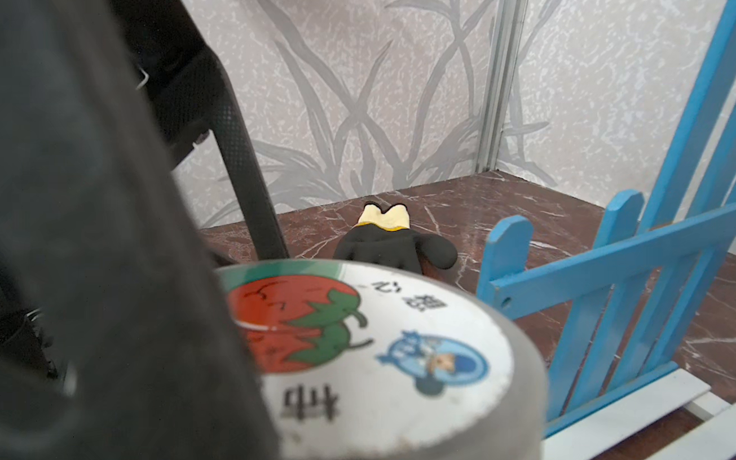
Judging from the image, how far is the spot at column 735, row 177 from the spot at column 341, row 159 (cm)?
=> 51.2
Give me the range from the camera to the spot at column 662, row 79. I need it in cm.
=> 58.9
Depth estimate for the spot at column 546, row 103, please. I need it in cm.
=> 72.6
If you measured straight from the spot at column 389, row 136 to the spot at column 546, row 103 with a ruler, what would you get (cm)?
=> 27.0
